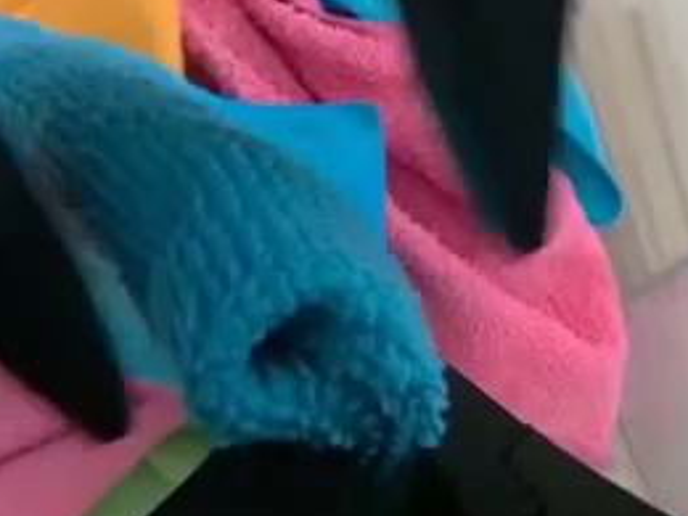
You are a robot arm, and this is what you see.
Q1. Tell me the distance from the camera to the spot at (686,371). Measure in inches.
A1. 13.6

Q2. camera to the spot at (361,22) distance pls
Measure in inches.
A2. 12.0

Q3. Is the spot at (467,321) farther from the camera than the spot at (210,273)?
A3. yes

